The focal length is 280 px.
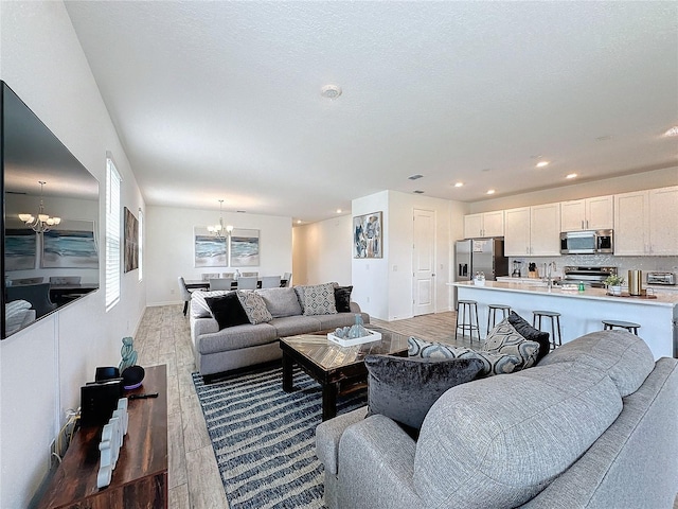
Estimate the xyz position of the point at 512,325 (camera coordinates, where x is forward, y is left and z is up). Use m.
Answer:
(1.73, -1.05, -0.43)

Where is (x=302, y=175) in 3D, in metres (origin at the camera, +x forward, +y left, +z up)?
(4.57, 0.59, 1.27)

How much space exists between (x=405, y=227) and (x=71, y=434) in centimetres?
546

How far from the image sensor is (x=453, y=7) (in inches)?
59.4

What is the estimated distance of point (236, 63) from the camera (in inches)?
75.5

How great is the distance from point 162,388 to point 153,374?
26 centimetres

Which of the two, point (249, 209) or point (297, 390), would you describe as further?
point (249, 209)

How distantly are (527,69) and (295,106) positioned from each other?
69.4 inches

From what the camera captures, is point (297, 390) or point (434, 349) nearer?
point (434, 349)

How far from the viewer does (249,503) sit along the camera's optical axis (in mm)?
1485

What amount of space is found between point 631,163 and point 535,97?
3.08 metres

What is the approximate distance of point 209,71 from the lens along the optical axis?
2.00 meters

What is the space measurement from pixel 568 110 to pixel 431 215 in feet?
12.7

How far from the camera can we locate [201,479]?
1.65m

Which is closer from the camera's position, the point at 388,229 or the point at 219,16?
the point at 219,16

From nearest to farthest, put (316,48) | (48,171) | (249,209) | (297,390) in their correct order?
(48,171), (316,48), (297,390), (249,209)

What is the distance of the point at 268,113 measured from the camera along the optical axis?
259 cm

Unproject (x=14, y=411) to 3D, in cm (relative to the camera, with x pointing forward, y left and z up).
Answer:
(97, 110, -53)

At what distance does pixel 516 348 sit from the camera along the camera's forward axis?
55.4 inches

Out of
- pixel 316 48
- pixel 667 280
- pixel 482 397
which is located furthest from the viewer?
pixel 667 280

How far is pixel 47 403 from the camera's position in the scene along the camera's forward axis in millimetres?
1221

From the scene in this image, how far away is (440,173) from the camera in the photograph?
176 inches

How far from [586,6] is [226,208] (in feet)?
24.6
